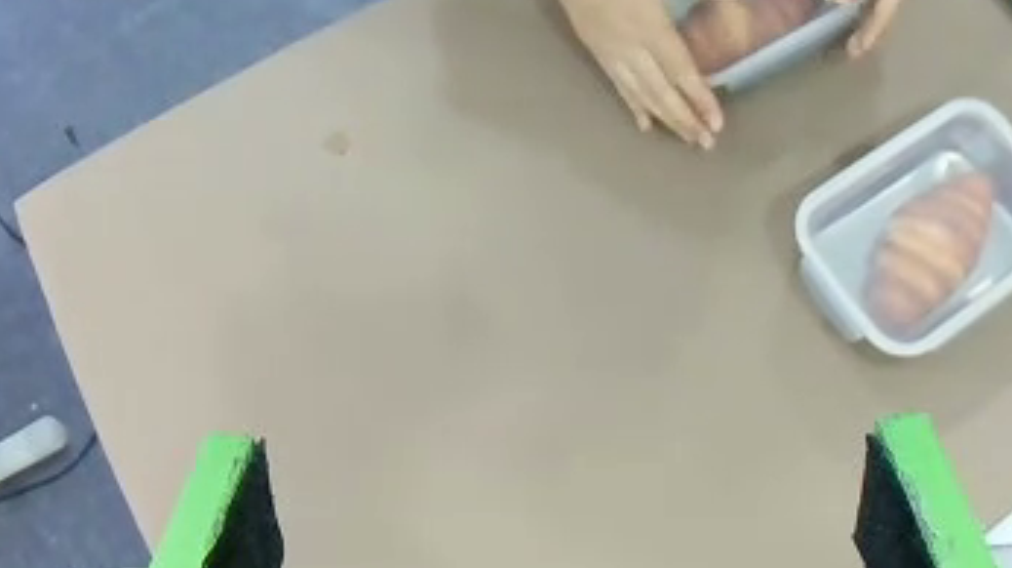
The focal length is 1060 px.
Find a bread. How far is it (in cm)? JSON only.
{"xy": [931, 247], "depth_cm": 71.7}
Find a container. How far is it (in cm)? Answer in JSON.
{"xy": [846, 215], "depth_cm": 76.2}
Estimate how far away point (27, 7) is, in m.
1.948
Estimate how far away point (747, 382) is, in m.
0.717
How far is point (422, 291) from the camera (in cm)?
74.6
